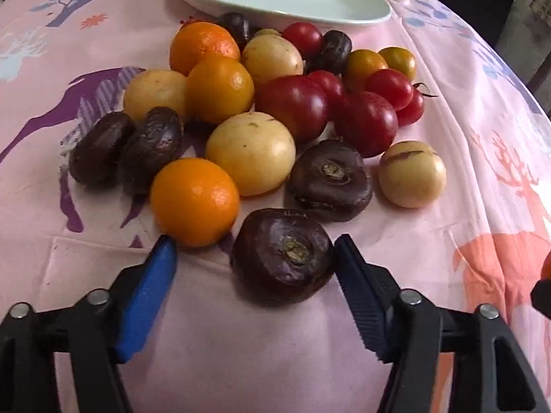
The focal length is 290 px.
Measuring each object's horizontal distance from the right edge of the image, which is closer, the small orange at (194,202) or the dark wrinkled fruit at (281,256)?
the dark wrinkled fruit
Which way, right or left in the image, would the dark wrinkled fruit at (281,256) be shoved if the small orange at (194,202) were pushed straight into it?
right
